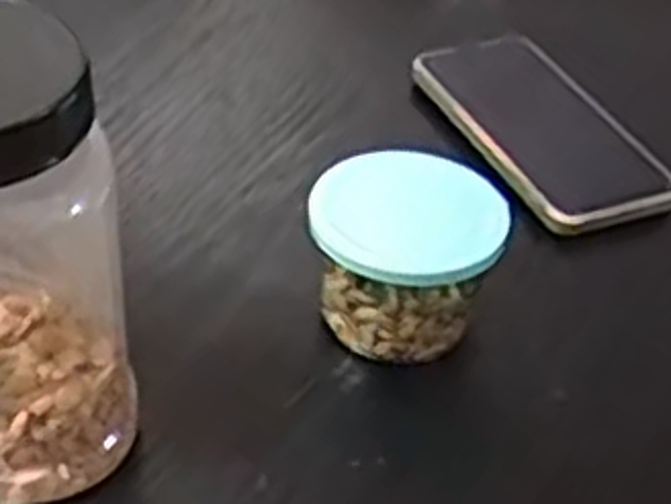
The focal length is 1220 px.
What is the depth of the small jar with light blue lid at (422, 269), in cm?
52.9
